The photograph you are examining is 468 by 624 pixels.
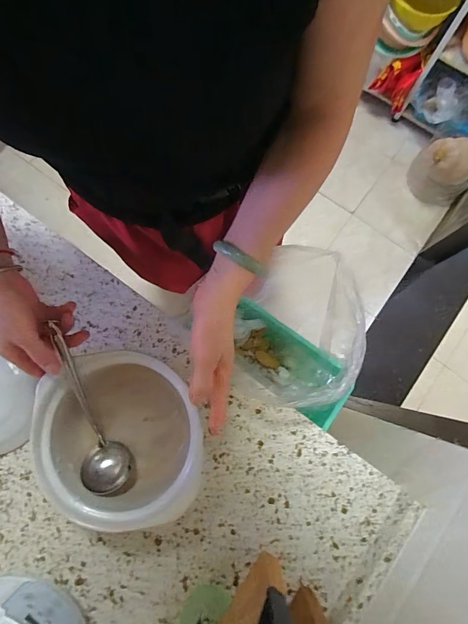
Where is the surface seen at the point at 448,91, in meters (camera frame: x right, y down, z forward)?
(0.736, -0.757, 1.206)

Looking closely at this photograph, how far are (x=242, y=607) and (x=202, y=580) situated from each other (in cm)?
10.7

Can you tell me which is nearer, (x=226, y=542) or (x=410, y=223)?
(x=226, y=542)

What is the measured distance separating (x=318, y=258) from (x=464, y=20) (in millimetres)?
1098

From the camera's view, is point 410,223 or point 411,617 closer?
point 411,617

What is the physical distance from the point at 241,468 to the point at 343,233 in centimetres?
115.6

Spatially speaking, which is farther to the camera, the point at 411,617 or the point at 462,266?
the point at 462,266

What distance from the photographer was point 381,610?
0.431 metres

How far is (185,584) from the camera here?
0.500 m

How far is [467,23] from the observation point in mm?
1052

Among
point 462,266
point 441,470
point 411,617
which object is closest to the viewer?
point 411,617

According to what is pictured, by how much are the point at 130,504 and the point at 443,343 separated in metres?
1.240

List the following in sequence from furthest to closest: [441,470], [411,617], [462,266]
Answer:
[462,266] > [441,470] > [411,617]

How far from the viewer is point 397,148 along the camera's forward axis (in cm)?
149.1

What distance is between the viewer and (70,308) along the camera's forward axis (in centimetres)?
44.0

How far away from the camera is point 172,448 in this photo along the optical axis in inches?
20.42

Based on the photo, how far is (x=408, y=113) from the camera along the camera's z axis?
4.658 feet

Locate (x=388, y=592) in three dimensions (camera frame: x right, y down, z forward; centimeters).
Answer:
(18.9, 34.2, 43.9)

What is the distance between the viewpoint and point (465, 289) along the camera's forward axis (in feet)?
4.459

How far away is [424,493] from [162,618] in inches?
15.68

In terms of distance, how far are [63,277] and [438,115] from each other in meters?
1.357

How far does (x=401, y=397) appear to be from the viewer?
1267mm

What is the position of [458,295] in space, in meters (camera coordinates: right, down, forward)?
(0.862, -0.065, 1.359)
